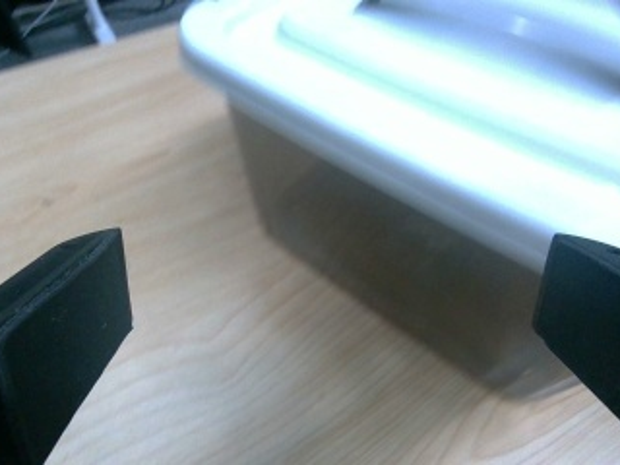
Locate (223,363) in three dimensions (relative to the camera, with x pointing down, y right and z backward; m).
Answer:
(0.070, -0.046, -0.222)

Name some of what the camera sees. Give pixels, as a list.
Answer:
- box [423, 124]

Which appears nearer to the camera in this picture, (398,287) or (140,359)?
(140,359)

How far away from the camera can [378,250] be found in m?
0.267

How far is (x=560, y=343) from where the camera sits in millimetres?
86

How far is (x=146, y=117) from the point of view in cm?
35.0

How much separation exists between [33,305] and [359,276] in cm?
20.9

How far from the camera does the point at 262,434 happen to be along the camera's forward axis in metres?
0.200

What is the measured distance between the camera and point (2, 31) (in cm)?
128.8

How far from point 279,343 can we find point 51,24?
207.5 centimetres

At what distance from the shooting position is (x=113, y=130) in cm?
33.9

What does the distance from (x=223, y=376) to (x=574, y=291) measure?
178mm

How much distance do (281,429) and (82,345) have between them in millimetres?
153

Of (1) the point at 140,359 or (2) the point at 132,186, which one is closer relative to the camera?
(1) the point at 140,359

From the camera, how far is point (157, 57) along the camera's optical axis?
0.409 meters

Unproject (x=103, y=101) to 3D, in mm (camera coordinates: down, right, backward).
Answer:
(-116, -183, -364)

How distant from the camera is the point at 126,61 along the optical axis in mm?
406

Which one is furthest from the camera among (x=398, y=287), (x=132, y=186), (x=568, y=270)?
(x=132, y=186)
